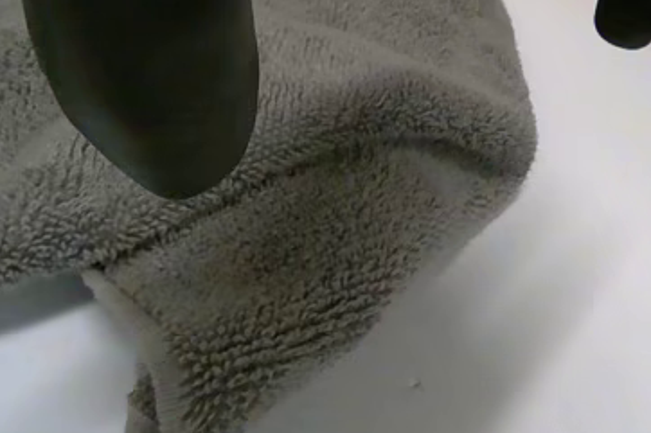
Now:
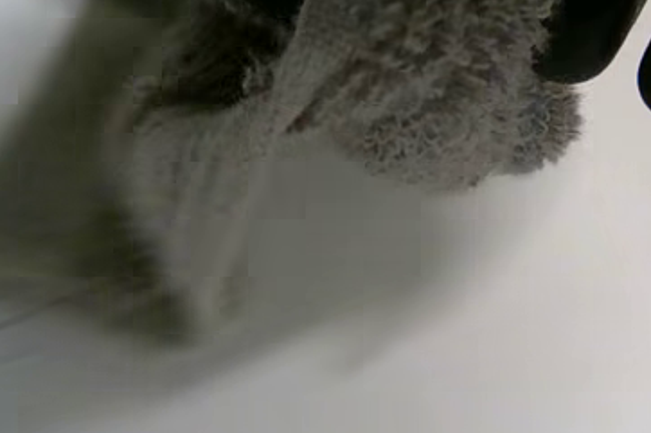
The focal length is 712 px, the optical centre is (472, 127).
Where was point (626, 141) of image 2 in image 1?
[576, 151]
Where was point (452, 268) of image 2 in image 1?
[468, 298]
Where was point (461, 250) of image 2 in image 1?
[470, 283]
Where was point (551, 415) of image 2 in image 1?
[578, 378]
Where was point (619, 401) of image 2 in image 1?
[630, 351]
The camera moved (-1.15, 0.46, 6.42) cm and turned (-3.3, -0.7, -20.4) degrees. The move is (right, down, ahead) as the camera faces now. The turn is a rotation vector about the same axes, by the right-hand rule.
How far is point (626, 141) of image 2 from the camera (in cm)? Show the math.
Same point in image 1: (576, 151)
Lens distortion: small
With the camera's turn undone = (576, 151) rotated by (3.3, 0.7, 20.4) degrees = (577, 147)
Disparity in x = 577 - 626 = -49 px
Pixels from centre = 577 - 472 = 105 px
Depth = (focal length · move right - pixels from centre · move ahead) / disparity = (712 · (-1.15) - 105 · 6.42) / (-49) = (-818.8 - 674.1) / (-49) = -1492.9 / (-49) = 30.5 cm
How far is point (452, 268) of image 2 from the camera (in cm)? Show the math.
Same point in image 1: (468, 298)
Lens distortion: small
With the camera's turn undone = (468, 298) rotated by (3.3, 0.7, 20.4) degrees = (425, 246)
Disparity in x = 425 - 452 = -27 px
Pixels from centre = 425 - 472 = -47 px
Depth = (focal length · move right - pixels from centre · move ahead) / disparity = (712 · (-1.15) - (-47) · 6.42) / (-27) = (-818.8 - (-301.74)) / (-27) = -517.06 / (-27) = 19.2 cm
